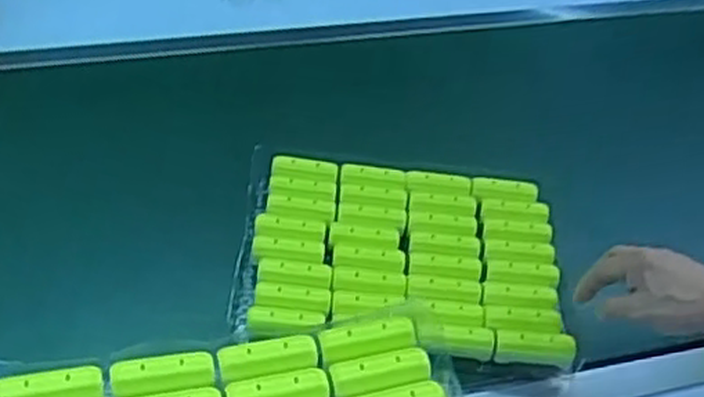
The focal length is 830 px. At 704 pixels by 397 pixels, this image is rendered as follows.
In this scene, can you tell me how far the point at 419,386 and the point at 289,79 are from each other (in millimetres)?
772

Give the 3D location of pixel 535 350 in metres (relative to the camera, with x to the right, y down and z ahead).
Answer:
(0.180, 0.150, 0.827)

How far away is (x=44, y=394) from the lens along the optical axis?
56.5 cm

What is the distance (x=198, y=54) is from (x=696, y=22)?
2.916 ft

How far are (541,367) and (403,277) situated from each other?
0.162m

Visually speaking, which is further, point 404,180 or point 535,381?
point 404,180

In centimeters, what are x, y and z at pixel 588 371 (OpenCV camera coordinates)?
(23.6, 17.4, 84.5)

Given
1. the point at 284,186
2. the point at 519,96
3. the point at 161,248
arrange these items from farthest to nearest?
the point at 161,248, the point at 519,96, the point at 284,186

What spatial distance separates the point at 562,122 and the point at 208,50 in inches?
25.88

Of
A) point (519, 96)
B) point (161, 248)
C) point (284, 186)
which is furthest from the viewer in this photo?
point (161, 248)

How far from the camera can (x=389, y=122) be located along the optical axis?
1426 mm

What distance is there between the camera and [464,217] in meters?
0.947

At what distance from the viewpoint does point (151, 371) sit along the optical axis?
59.5 cm

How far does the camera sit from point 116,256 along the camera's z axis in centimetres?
156.4

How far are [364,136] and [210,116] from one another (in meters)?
0.271

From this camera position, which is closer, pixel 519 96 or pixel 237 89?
pixel 237 89

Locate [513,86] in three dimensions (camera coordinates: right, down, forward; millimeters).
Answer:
(271, -188, 1429)

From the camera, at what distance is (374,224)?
3.010 feet

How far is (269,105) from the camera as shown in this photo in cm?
134.7

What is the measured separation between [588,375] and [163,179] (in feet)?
2.817

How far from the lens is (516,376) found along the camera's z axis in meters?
0.829

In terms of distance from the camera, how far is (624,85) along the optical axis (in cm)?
150.6

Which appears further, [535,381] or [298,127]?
[298,127]
